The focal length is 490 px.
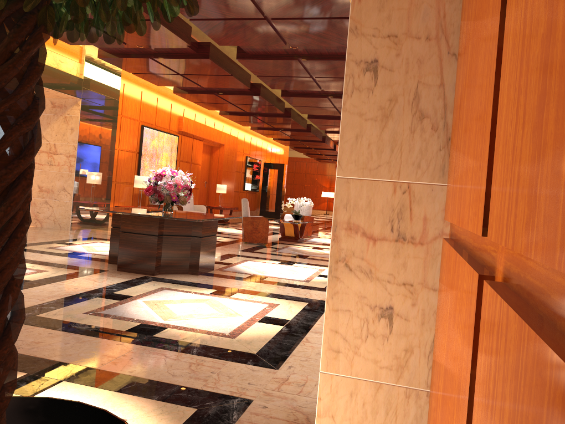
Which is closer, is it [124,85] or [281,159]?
[124,85]

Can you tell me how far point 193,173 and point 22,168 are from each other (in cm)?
1546

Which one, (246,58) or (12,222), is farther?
(246,58)

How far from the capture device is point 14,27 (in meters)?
0.53

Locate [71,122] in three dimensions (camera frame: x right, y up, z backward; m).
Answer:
(-4.41, 1.86, -10.17)

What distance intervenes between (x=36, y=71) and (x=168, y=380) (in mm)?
2610

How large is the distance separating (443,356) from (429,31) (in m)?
0.92

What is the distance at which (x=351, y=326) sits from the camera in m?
1.49

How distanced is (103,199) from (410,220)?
10.7 metres

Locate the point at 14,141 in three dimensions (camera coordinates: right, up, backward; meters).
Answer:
(-0.30, 0.08, -0.54)

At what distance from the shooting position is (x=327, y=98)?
10609 millimetres

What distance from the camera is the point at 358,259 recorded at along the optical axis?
1486 millimetres

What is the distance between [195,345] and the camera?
11.6ft

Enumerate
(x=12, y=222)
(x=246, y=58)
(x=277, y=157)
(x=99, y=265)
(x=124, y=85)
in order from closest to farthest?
(x=12, y=222) → (x=99, y=265) → (x=246, y=58) → (x=124, y=85) → (x=277, y=157)

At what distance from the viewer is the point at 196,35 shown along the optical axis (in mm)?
9730

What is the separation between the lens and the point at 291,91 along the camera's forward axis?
10.6 m

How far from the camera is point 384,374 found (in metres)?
1.47

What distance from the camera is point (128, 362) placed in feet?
10.2

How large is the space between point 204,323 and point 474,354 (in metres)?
3.46

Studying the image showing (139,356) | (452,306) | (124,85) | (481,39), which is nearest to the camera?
(481,39)

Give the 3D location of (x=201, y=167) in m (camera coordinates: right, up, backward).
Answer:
(-2.84, 1.56, -17.21)

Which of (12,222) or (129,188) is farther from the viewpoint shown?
(129,188)

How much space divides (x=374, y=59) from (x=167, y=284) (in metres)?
4.62
